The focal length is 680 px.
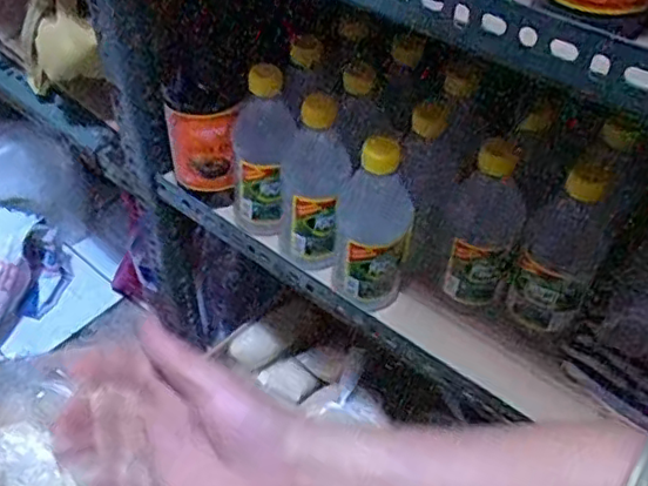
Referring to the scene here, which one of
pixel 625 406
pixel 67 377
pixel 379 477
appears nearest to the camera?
pixel 379 477

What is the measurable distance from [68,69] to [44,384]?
1.166ft

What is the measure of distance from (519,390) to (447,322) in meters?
0.09

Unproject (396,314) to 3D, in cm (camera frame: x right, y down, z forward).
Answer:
(6.5, 6.4, 61.6)

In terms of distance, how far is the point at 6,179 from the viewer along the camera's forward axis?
1.07 metres

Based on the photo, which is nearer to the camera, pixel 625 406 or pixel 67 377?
pixel 625 406

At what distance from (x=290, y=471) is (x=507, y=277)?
292mm

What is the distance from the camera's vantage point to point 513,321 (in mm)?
604

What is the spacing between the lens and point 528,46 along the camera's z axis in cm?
35.0

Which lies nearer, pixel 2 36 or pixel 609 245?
pixel 609 245

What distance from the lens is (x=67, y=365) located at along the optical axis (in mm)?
792

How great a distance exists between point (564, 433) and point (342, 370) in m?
0.42

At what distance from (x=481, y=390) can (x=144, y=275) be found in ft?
1.69

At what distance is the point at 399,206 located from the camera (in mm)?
580

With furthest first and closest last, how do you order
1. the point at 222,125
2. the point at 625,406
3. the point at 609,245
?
the point at 222,125 → the point at 625,406 → the point at 609,245

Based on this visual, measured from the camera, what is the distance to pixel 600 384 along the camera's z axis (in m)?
0.58

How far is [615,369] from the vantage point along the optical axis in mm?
579

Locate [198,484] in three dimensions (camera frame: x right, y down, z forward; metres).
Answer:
(-0.068, 0.131, 0.369)

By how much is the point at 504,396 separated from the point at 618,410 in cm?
9.4

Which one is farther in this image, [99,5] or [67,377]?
[67,377]

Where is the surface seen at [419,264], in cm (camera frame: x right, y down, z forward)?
(8.6, 2.0, 61.8)

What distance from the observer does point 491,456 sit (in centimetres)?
36.6

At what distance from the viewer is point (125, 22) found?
0.60 metres
